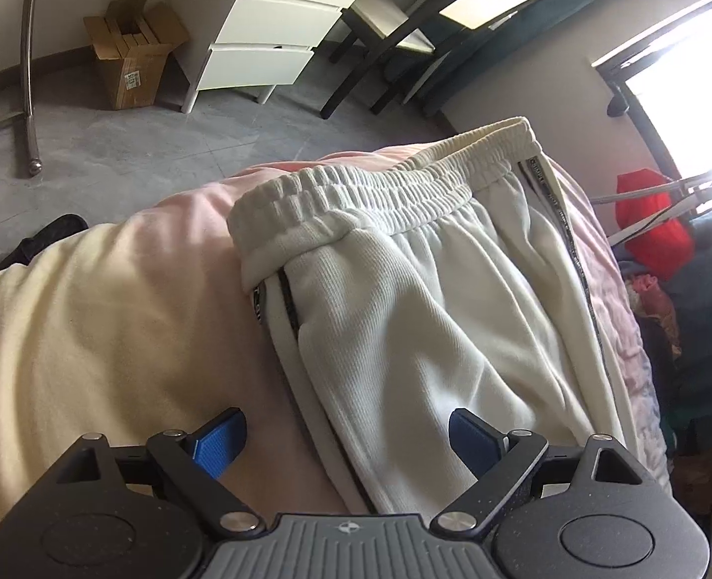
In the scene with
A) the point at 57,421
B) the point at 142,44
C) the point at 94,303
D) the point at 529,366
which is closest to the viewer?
the point at 57,421

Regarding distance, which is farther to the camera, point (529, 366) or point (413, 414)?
point (529, 366)

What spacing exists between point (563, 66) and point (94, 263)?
1.83 meters

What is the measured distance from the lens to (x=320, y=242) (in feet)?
0.51

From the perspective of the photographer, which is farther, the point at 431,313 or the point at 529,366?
the point at 529,366

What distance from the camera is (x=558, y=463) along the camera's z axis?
0.265ft

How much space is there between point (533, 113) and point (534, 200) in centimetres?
144.9

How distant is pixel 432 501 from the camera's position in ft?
0.51

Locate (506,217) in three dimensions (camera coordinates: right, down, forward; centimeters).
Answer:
(13.6, -6.7, 31.2)

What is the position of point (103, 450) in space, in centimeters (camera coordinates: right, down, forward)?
(-6.6, 4.0, 7.3)

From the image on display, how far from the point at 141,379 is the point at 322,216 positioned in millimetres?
107

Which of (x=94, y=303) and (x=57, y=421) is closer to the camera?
(x=57, y=421)

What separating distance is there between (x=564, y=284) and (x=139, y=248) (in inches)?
13.47

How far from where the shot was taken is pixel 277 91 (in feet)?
3.90

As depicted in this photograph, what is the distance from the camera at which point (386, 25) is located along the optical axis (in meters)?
1.01

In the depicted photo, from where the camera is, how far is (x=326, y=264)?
150mm

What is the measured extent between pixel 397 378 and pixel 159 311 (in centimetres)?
11.2

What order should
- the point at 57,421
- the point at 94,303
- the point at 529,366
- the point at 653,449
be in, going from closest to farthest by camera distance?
the point at 57,421, the point at 94,303, the point at 529,366, the point at 653,449

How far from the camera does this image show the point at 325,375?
141 mm

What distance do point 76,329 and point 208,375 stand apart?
67mm

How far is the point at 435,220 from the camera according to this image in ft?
0.80

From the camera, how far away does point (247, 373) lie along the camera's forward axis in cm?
15.8

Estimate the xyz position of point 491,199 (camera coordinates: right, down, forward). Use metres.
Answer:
(0.123, -0.083, 0.316)
